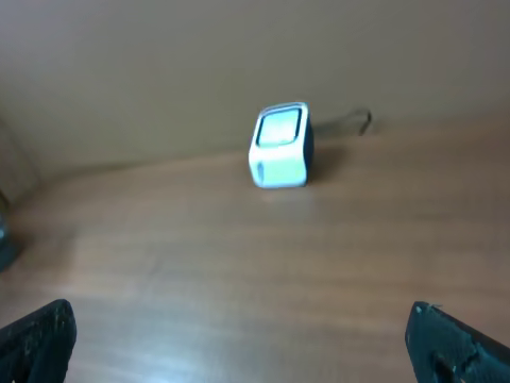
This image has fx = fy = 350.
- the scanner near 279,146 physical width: 10 cm
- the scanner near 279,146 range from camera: 53 cm
